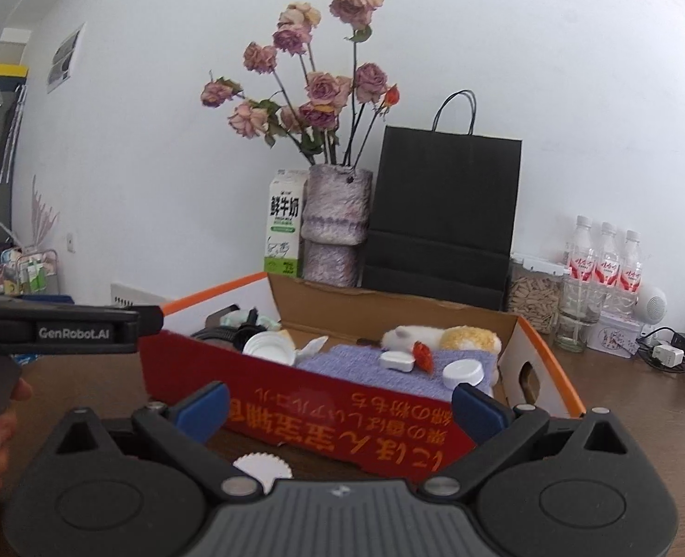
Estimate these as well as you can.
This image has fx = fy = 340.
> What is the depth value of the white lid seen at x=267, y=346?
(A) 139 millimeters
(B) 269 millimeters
B
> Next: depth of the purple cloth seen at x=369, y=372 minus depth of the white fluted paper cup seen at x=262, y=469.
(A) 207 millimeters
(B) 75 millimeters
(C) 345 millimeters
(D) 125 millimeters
B
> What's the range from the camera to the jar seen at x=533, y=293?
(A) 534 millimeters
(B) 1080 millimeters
A
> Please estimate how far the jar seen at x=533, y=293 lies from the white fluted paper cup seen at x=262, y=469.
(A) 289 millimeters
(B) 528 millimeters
B
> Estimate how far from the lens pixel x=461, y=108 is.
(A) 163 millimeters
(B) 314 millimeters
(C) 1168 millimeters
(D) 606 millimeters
D
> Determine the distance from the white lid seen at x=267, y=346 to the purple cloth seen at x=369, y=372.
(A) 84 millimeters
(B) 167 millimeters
A
